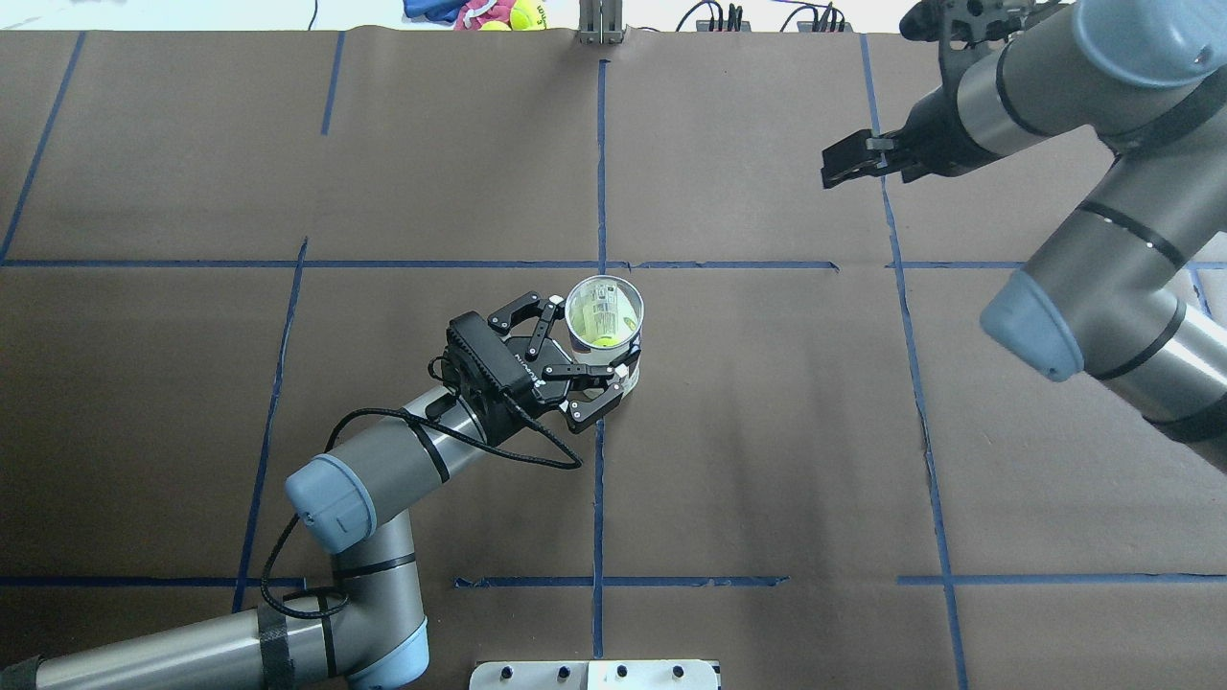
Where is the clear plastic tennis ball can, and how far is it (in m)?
(604, 308), 0.714 m
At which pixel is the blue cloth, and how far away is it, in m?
(445, 12), 1.176 m
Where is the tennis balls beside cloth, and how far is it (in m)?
(524, 14), 1.115 m
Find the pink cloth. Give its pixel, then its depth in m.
(473, 14), 1.156 m
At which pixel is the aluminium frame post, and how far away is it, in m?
(600, 21), 0.991 m
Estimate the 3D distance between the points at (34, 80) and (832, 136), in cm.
117.6
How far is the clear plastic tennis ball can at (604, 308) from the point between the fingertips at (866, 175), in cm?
30.2
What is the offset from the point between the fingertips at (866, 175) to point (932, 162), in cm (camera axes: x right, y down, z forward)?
0.5, 2.2, -13.3
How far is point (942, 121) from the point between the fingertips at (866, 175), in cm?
16.5
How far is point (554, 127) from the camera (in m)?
0.976
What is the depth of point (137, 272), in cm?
89.0
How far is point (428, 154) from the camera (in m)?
0.957
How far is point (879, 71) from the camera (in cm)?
101.9
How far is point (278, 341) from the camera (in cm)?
85.4
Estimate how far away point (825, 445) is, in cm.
81.4
